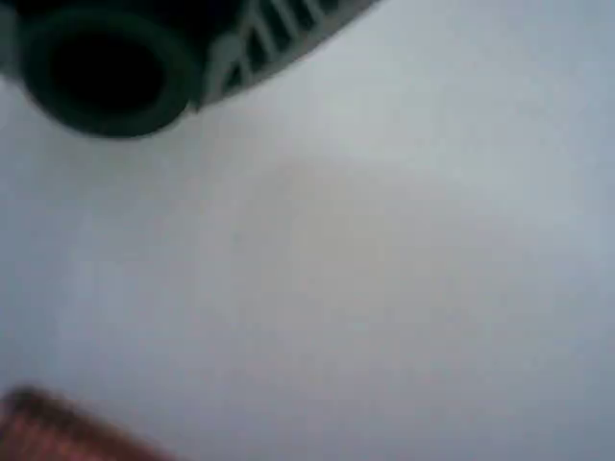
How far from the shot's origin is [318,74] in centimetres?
12.7

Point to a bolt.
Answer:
(58, 427)

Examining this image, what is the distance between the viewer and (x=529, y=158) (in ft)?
0.444

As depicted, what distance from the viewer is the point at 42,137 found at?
13.5cm

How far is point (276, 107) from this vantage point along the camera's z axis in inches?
5.14

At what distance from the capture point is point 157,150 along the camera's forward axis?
0.136 meters

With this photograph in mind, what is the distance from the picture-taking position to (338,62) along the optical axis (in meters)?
0.126

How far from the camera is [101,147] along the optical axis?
136mm
